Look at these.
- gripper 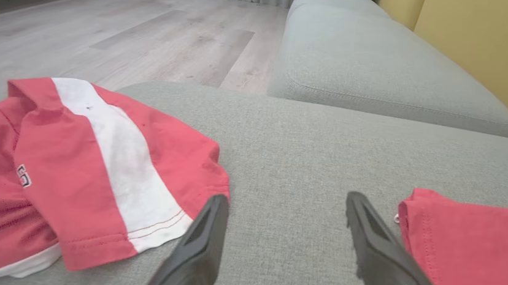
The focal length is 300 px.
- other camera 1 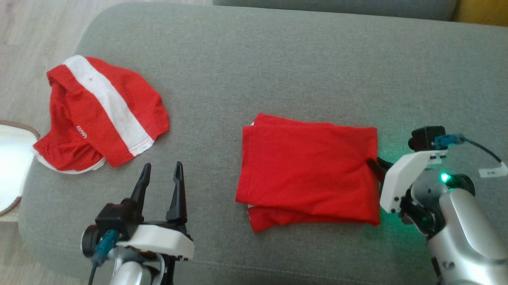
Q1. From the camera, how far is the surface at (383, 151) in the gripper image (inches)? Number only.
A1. 13

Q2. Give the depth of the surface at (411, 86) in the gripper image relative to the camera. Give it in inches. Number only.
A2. 25

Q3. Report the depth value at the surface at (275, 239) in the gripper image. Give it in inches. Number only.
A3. 8

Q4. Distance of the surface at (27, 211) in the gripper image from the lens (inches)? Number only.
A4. 8

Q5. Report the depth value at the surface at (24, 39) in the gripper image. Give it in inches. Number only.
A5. 66

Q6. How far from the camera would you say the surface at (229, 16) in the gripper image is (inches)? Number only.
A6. 110

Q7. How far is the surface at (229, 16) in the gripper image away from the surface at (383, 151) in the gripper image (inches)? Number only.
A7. 107

